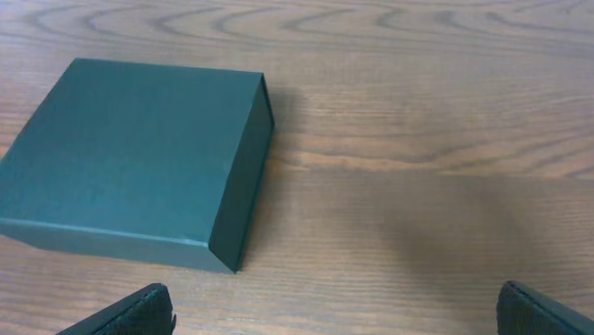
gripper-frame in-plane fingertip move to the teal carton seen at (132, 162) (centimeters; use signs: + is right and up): (-16.4, -2.7)
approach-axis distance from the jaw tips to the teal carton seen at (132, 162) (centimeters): 18.7
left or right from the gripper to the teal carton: left
